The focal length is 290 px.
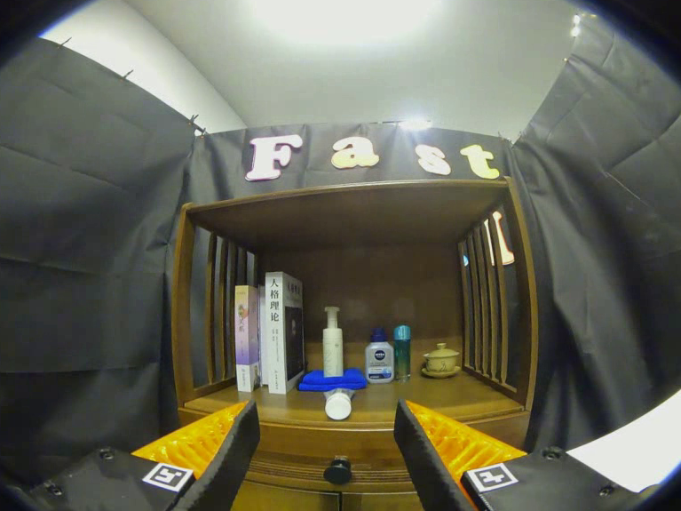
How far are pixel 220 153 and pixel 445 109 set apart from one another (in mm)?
2110

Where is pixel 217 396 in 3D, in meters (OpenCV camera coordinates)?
(-0.224, 0.284, 0.429)

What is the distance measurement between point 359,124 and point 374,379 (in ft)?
5.20

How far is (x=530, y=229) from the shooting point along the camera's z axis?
4.033 feet

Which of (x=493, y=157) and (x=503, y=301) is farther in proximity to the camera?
(x=493, y=157)

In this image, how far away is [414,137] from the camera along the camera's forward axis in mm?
1546

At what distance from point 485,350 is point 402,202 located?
365 millimetres

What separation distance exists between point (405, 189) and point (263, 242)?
0.37 m

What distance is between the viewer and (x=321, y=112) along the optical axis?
2551 mm

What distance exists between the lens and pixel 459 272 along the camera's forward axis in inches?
27.24

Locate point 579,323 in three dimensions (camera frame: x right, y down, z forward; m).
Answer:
(0.903, 0.253, 0.787)

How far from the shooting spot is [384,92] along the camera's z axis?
2.24 m

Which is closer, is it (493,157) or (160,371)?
(160,371)

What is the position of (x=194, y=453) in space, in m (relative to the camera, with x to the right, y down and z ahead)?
(-0.055, 0.082, 0.073)

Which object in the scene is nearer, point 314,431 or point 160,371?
point 314,431

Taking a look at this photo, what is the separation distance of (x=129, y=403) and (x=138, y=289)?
0.46 m

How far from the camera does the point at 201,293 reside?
0.95 meters

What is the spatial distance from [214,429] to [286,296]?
0.46 metres

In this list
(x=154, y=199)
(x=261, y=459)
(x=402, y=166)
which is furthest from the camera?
(x=402, y=166)

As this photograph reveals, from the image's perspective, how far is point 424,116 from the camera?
2452 millimetres

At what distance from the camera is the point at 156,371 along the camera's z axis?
76.1 cm

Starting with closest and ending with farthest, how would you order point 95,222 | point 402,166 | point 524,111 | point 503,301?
1. point 503,301
2. point 95,222
3. point 402,166
4. point 524,111

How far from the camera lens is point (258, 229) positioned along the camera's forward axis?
580 millimetres
